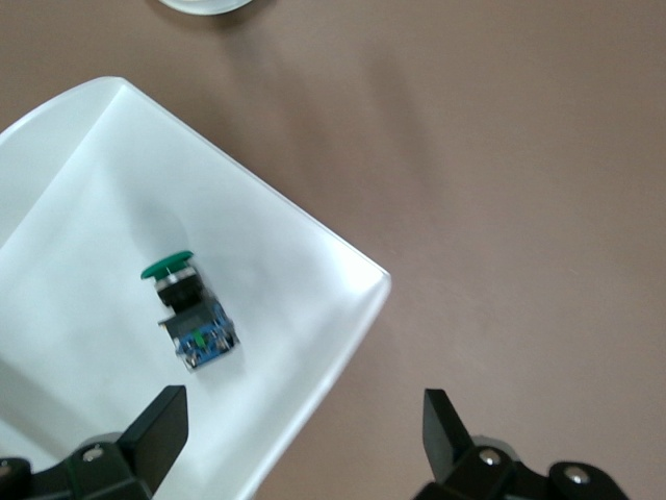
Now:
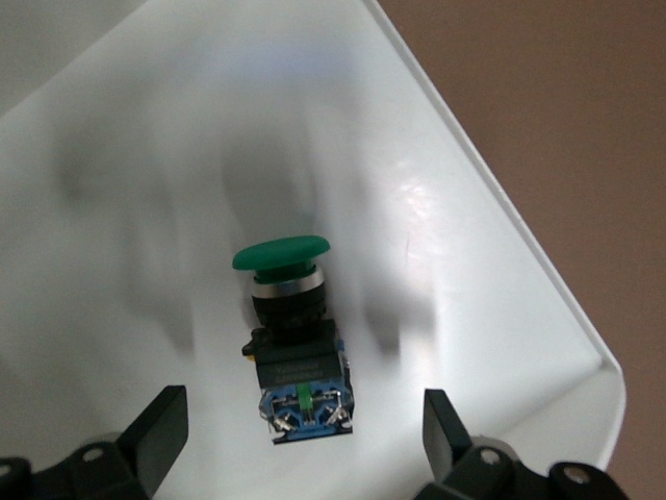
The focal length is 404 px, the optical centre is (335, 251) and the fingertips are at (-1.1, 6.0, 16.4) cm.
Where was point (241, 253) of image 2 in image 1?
[146, 271]
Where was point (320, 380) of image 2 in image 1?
[203, 326]
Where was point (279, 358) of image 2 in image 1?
[177, 320]
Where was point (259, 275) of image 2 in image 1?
[156, 278]
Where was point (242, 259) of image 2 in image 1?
[146, 273]
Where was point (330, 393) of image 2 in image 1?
[212, 332]
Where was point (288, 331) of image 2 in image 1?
[178, 303]
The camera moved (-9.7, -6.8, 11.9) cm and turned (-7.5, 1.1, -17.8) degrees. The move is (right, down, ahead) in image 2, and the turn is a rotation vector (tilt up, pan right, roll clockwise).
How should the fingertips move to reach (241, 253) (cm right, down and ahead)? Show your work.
In image 1: (146, 271)
Lens distortion: small
With the camera's turn undone = (146, 271) rotated by (7.5, -1.1, 17.8) degrees = (146, 157)
Parallax in y = 157 − 253 = -96 px
Pixels from centre = 157 − 251 = -94 px
Depth = (focal length × move down − pixels from centre × move ahead) ÷ parallax = (404 × (-6.8) − (-94) × 11.9) ÷ (-96) = (-2747.2 − (-1118.6)) ÷ (-96) = -1628.6 ÷ (-96) = 17.0 cm
Right of the camera = (x − centre x) × depth ÷ focal length = (241 − 335) × 17.0 ÷ 404 = -4.0 cm
Down from the camera = (y − centre y) × depth ÷ focal length = (253 − 251) × 17.0 ÷ 404 = 0.1 cm
Offset = (right, down, depth) − fingertips = (-4.0, 0.1, 17.0) − (-1.1, 6.0, 16.4) = (-2.9, -5.9, 0.6) cm
Is that point where the fingertips would close? no
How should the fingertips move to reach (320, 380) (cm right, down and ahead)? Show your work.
In image 1: (203, 326)
Lens distortion: small
With the camera's turn undone = (203, 326) rotated by (7.5, -1.1, 17.8) degrees = (187, 229)
Parallax in y = 229 − 380 = -151 px
Pixels from centre = 229 − 251 = -22 px
Depth = (focal length × move down − pixels from centre × move ahead) ÷ parallax = (404 × (-6.8) − (-22) × 11.9) ÷ (-151) = (-2747.2 − (-261.8)) ÷ (-151) = -2485.4 ÷ (-151) = 16.5 cm
Right of the camera = (x − centre x) × depth ÷ focal length = (320 − 335) × 16.5 ÷ 404 = -0.6 cm
Down from the camera = (y − centre y) × depth ÷ focal length = (380 − 251) × 16.5 ÷ 404 = 5.3 cm
Offset = (right, down, depth) − fingertips = (-0.6, 5.3, 16.5) − (-1.1, 6.0, 16.4) = (0.5, -0.7, 0.1) cm
Is that point where the fingertips would close? yes
